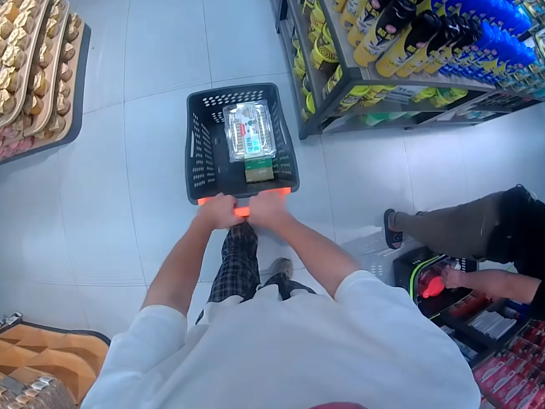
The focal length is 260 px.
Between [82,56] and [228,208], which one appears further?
[82,56]

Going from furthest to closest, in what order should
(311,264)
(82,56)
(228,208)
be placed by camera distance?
(82,56) → (228,208) → (311,264)

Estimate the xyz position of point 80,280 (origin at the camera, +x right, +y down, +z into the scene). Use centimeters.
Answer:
(-128.8, 55.8, 136.3)

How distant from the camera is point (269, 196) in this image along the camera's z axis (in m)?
0.62

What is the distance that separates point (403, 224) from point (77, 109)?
224.8 cm

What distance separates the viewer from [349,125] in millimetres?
1375

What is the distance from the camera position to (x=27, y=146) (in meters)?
1.17

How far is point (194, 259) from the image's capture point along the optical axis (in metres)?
0.47

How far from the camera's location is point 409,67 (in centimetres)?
60.4

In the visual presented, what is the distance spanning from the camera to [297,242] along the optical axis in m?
0.52

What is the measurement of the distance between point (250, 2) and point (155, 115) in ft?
3.39

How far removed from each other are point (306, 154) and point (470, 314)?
4.991ft

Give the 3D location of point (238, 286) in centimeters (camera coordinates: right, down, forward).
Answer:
(-10.1, 25.3, 76.7)

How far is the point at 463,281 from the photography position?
819mm

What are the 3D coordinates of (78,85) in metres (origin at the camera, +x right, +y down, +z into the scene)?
(-1.318, -0.803, 1.269)

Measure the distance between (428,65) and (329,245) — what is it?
2.130 ft

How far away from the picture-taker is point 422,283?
53.18 inches

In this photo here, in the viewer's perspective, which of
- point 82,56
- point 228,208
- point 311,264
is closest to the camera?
point 311,264

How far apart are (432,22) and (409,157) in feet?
4.14

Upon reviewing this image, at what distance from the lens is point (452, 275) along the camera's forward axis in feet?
2.82

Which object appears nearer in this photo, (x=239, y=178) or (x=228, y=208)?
(x=228, y=208)

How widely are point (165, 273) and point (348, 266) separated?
31.5 cm
